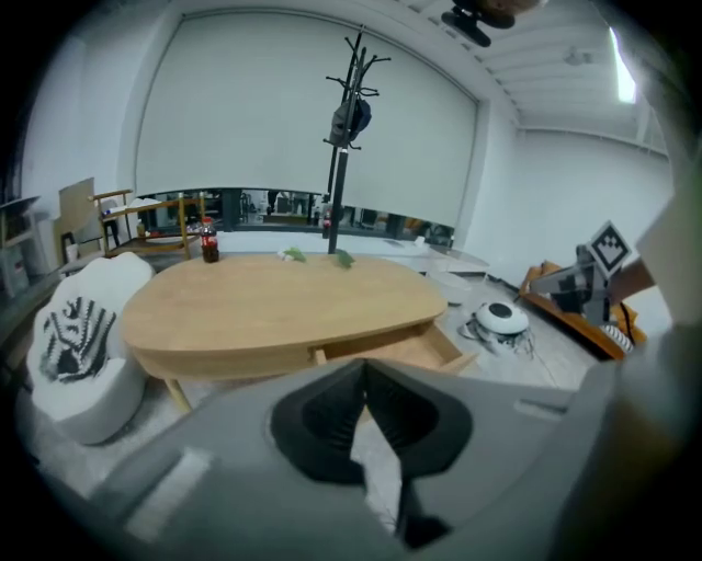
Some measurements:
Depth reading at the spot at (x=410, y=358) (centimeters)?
38.2 centimetres

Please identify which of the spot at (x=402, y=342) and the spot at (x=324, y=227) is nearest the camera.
the spot at (x=402, y=342)

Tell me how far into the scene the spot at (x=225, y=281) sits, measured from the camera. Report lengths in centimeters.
39.5 centimetres

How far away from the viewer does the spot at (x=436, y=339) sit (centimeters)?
41.6 centimetres

